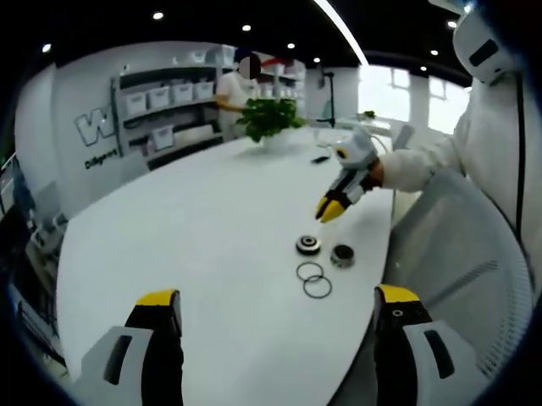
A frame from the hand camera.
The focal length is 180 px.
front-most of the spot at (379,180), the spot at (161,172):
spot at (379,180)
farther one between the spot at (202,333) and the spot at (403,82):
spot at (403,82)
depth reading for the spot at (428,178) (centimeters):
28
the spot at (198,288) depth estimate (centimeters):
25
